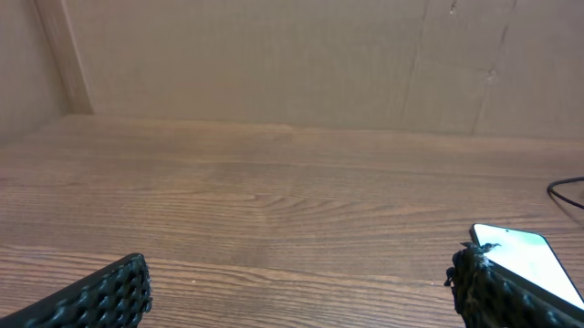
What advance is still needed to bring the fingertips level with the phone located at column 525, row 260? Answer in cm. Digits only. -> 16.0
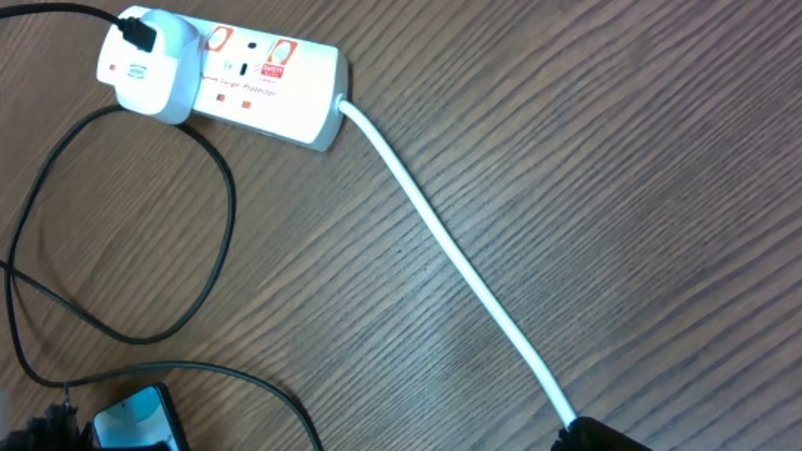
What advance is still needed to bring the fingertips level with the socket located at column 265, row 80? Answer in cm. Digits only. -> 26.6
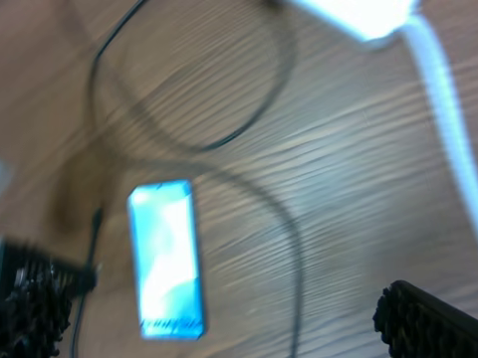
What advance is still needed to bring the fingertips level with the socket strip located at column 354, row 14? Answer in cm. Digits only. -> 22.6
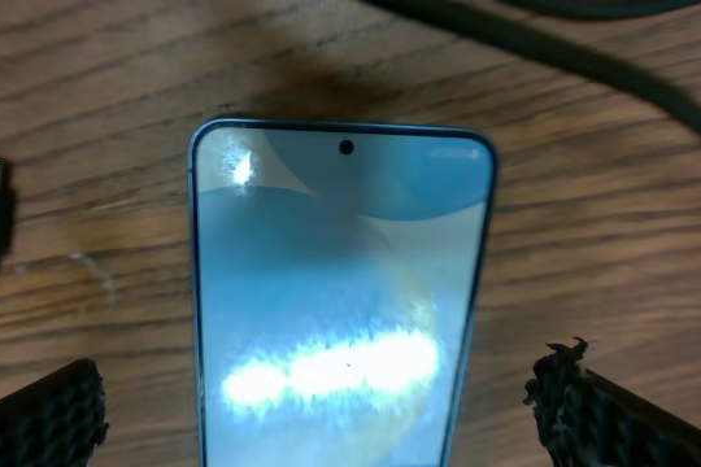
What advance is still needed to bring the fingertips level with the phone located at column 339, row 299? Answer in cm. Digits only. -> 2.3
